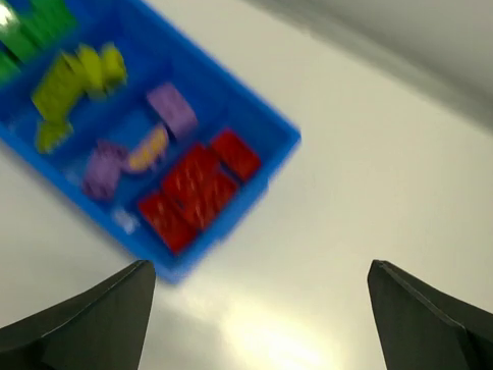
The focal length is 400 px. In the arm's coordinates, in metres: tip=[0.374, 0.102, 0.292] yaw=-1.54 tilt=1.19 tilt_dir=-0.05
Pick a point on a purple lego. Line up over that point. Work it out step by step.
Purple lego: pixel (166, 100)
Going straight down, the gripper lands at: (207, 317)
Gap right in the image ≈ -0.057 m
Gap up in the image ≈ 0.220 m
Image right, in the arm's axes = (cos(yaw), sin(yaw)) = (cos(-1.54), sin(-1.54)) = (0.031, -1.000)
Image up, in the arm's axes = (-sin(yaw), cos(yaw)) = (1.000, 0.031)
Move = gap right * image right + gap up * image up = -0.057 * (0.031, -1.000) + 0.220 * (1.000, 0.031) = (0.218, 0.064) m
New position = tip + move = (0.374, 0.102) + (0.218, 0.064) = (0.592, 0.166) m
Length of the move = sqrt(0.218^2 + 0.064^2) = 0.227 m
Lined up before moving (within 0.02 m)? 0.227 >= 0.02, so no
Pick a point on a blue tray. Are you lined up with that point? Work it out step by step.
Blue tray: pixel (160, 55)
Going straight down, the gripper lands at: (207, 317)
Gap right in the image ≈ -0.069 m
Gap up in the image ≈ 0.280 m
Image right, in the arm's axes = (cos(yaw), sin(yaw)) = (cos(-1.54), sin(-1.54)) = (0.031, -1.000)
Image up, in the arm's axes = (-sin(yaw), cos(yaw)) = (1.000, 0.031)
Move = gap right * image right + gap up * image up = -0.069 * (0.031, -1.000) + 0.280 * (1.000, 0.031) = (0.278, 0.078) m
New position = tip + move = (0.374, 0.102) + (0.278, 0.078) = (0.652, 0.180) m
Length of the move = sqrt(0.278^2 + 0.078^2) = 0.289 m
Lined up (within 0.02 m)? 0.289 >= 0.02, so no
